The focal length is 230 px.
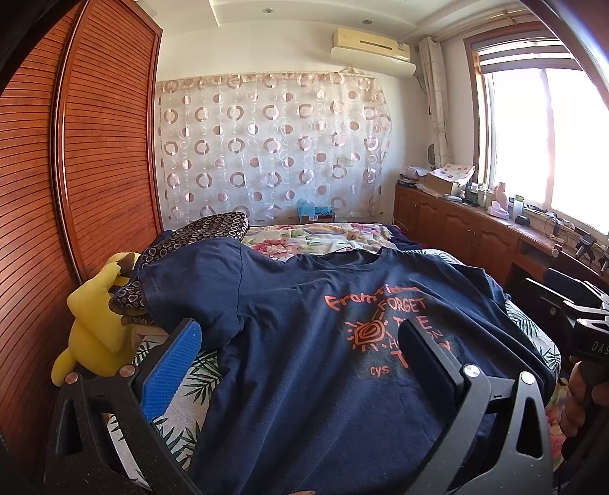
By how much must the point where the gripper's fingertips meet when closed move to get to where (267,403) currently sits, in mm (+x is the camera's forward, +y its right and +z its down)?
(55, -28, 100)

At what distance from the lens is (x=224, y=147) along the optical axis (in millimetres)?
1821

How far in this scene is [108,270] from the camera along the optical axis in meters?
0.426

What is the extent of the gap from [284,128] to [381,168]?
0.980 meters

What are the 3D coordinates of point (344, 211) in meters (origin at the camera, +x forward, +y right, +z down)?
(2.202, 0.441, -0.431)

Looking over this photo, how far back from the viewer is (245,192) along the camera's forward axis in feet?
6.626

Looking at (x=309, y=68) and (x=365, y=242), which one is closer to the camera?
(x=365, y=242)

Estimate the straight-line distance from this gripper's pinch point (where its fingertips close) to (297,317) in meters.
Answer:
0.196

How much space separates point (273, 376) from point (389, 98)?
2.456 metres

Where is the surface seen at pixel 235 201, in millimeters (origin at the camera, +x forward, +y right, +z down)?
(2036, -567, -496)

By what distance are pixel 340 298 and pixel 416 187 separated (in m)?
1.977

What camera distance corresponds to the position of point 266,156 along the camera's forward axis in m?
1.923

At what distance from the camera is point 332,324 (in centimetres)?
30.9

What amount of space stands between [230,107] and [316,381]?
2.122 m

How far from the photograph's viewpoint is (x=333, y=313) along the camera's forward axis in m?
0.329

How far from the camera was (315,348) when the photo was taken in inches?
10.61

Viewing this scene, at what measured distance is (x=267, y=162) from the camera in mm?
1945

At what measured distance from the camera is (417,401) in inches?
7.37

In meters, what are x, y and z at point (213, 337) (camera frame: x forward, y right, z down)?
(0.258, -0.102, 0.096)

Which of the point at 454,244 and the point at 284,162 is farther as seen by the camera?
the point at 284,162

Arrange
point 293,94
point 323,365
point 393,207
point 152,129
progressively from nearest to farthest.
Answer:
point 323,365, point 152,129, point 293,94, point 393,207

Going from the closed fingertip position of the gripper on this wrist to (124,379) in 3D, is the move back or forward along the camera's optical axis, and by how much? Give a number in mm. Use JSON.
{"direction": "back", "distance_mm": 73}

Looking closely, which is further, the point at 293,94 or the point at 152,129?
the point at 293,94

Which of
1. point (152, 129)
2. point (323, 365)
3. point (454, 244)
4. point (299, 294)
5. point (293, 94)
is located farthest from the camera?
point (293, 94)

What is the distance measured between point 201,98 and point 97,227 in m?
1.635

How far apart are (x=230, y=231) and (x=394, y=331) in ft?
1.057

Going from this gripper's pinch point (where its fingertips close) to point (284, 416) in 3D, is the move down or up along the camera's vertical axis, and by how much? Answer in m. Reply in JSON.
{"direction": "down", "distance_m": 0.112}
